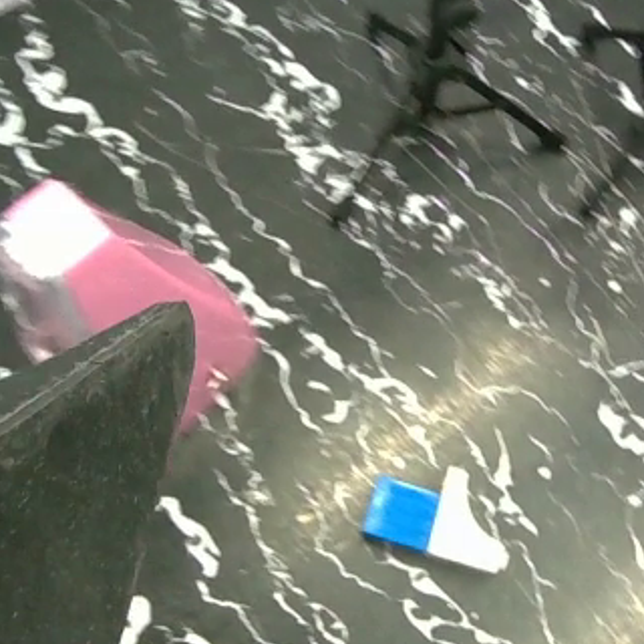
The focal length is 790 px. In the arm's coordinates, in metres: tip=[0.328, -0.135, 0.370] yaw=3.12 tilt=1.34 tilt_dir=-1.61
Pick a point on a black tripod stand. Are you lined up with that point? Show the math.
Black tripod stand: at (427, 87)
Going straight down, the gripper lands at: (366, 522)
Gap right in the image ≈ 0.027 m
Gap up in the image ≈ 0.265 m
Image right, in the arm's axes = (cos(yaw), sin(yaw)) = (cos(3.12), sin(3.12)) = (-1.000, 0.022)
Image up, in the arm's axes = (-sin(yaw), cos(yaw)) = (-0.022, -1.000)
Move = gap right × image right + gap up × image up = 0.027 × (-1.000, 0.022) + 0.265 × (-0.022, -1.000) = (-0.033, -0.264) m
Target = tip + move = (0.328, -0.135) + (-0.033, -0.264) = (0.295, -0.399) m
Length of the move = √((-0.033)² + (-0.264)²) = 0.266 m
Lined up (within 0.02 m)? 0.266 ≥ 0.02, so no
